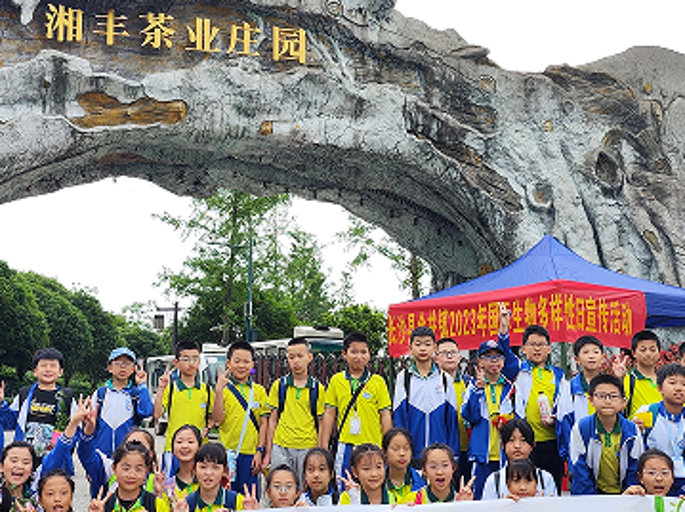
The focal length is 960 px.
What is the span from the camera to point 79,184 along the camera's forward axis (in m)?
14.2

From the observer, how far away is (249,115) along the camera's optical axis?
1312cm

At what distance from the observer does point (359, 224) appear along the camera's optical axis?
28297 millimetres

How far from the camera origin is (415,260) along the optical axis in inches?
1043

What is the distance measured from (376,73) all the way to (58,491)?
10506mm

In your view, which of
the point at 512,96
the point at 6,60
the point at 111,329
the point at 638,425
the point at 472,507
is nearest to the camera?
the point at 472,507

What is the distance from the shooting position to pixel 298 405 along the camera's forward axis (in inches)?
246

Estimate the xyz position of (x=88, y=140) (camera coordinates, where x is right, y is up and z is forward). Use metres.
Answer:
(-3.40, 1.55, 12.63)

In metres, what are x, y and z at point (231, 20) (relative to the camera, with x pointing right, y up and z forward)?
(-1.54, 3.30, 13.16)

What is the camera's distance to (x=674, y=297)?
995 cm

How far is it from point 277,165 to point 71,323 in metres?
24.1

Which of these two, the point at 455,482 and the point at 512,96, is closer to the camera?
the point at 455,482

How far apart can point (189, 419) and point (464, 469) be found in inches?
70.1

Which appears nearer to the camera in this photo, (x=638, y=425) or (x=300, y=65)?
(x=638, y=425)

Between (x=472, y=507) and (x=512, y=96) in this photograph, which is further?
(x=512, y=96)

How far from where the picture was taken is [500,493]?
508 centimetres

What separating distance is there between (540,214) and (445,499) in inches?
394

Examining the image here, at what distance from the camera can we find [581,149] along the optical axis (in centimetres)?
1482

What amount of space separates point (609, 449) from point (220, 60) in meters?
9.03

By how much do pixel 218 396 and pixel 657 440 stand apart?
2616 millimetres

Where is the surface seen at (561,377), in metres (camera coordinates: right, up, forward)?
(1.42, -0.77, 6.35)

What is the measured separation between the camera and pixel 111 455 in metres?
6.04

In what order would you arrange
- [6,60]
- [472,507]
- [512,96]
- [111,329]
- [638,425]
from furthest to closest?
[111,329] → [512,96] → [6,60] → [638,425] → [472,507]
